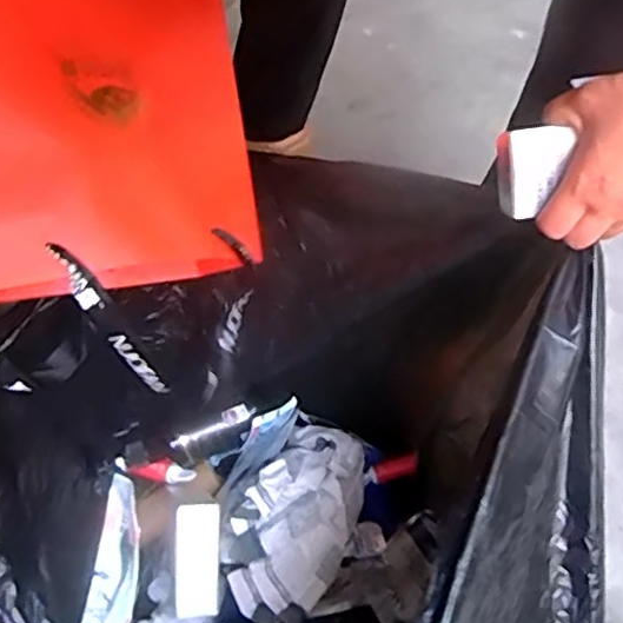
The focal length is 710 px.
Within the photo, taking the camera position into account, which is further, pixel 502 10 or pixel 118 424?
pixel 502 10

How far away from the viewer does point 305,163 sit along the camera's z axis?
57.2cm

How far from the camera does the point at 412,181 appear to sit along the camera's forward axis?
53.1cm

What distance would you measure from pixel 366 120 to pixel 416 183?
1.916ft

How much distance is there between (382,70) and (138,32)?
682 mm

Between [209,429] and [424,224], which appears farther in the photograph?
[209,429]

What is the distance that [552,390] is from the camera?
0.420m

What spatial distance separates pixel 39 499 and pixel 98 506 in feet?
0.274

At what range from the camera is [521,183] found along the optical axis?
439 mm

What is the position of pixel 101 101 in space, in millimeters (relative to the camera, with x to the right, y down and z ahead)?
(-135, -135, 452)

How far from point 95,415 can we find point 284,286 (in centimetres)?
25.3

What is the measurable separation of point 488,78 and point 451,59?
6.9cm

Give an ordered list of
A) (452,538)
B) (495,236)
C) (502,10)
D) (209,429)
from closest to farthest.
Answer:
1. (452,538)
2. (495,236)
3. (209,429)
4. (502,10)

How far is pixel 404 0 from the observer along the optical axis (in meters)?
1.187

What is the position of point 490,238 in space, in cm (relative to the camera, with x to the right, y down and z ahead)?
(12.9, -5.3, 50.9)

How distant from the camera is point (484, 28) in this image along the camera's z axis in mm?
1157

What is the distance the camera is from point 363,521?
741mm

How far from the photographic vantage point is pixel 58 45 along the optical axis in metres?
0.468

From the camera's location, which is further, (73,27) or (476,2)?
(476,2)

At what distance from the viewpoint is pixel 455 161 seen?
1046mm

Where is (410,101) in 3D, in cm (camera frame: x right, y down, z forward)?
(15.4, -32.6, 109.2)

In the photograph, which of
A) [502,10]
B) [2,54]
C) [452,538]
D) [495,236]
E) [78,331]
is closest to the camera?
[452,538]

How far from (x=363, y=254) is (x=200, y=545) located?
1.026ft
